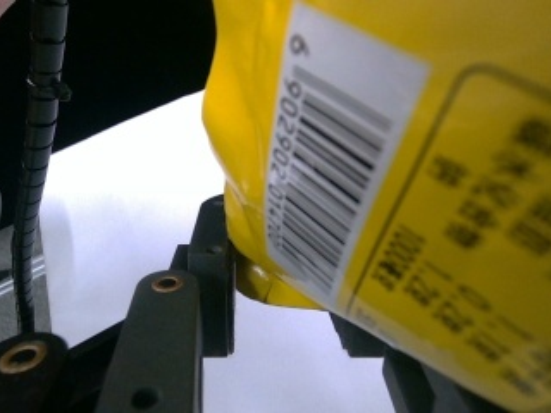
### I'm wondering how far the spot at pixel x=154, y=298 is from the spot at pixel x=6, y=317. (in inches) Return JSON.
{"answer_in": 50}

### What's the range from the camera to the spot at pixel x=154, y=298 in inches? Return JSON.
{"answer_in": 3}

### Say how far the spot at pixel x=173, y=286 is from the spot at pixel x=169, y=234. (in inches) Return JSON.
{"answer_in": 8}

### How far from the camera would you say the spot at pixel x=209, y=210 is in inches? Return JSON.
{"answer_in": 4}

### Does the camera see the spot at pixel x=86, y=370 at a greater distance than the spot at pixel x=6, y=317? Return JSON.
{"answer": false}

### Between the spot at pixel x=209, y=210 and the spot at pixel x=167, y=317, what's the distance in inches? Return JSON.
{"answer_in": 2}

